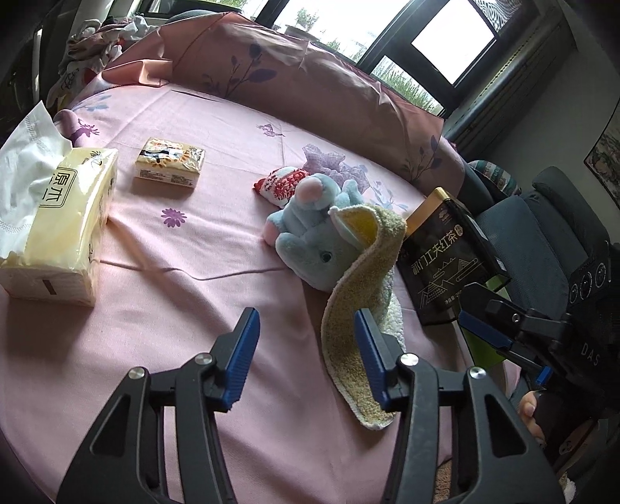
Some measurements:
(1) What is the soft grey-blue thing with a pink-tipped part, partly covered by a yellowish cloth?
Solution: A plush toy
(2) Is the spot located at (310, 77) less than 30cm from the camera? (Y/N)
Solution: N
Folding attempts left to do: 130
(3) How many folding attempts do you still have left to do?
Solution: 130 attempts
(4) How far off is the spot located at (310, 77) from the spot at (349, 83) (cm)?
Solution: 11.1
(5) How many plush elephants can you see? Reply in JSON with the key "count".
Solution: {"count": 1}
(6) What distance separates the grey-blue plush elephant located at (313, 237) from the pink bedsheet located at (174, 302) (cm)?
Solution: 12.0
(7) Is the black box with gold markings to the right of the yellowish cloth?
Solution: Yes, it is
